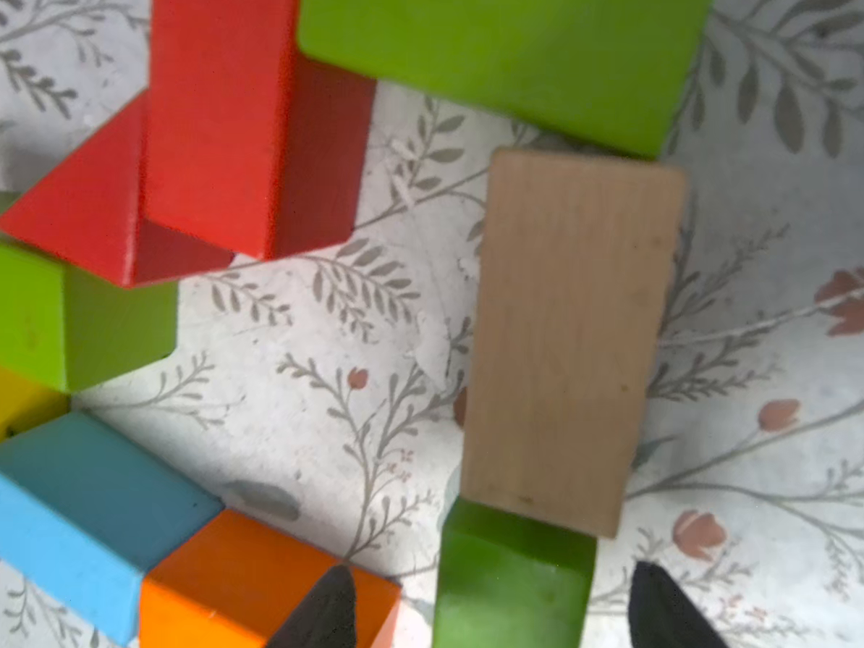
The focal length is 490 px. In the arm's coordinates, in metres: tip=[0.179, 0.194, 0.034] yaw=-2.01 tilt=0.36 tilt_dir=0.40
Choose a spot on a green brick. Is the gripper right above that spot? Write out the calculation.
Green brick: at (505, 641)
Going straight down, the gripper lands at: (503, 592)
Error right in the image ~ 0.001 m
Error up in the image ~ -0.009 m
Image right, in the arm's axes = (cos(yaw), sin(yaw)) = (cos(-2.01), sin(-2.01)) = (-0.425, -0.905)
Image up, in the arm's axes = (-sin(yaw), cos(yaw)) = (0.905, -0.425)
Move = error right * image right + error up * image up = 0.001 * (-0.425, -0.905) + (-0.009) * (0.905, -0.425) = (-0.009, 0.003) m
Goal = tip + move = (0.179, 0.194) + (-0.009, 0.003) = (0.170, 0.197) m
Distance to move = sqrt((-0.009)**2 + 0.003**2) = 0.009 m
Lined up (within 0.02 m)? 0.009 < 0.02, so yes
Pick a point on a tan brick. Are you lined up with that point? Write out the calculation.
Tan brick: at (564, 339)
Going straight down, the gripper lands at: (503, 592)
Error right in the image ~ 0.011 m
Error up in the image ~ 0.048 m
Image right, in the arm's axes = (cos(yaw), sin(yaw)) = (cos(-2.01), sin(-2.01)) = (-0.425, -0.905)
Image up, in the arm's axes = (-sin(yaw), cos(yaw)) = (0.905, -0.425)
Move = error right * image right + error up * image up = 0.011 * (-0.425, -0.905) + 0.048 * (0.905, -0.425) = (0.039, -0.030) m
Goal = tip + move = (0.179, 0.194) + (0.039, -0.030) = (0.218, 0.164) m
Distance to move = sqrt(0.039**2 + (-0.030)**2) = 0.049 m
Lined up (within 0.02 m)? 0.049 >= 0.02, so no
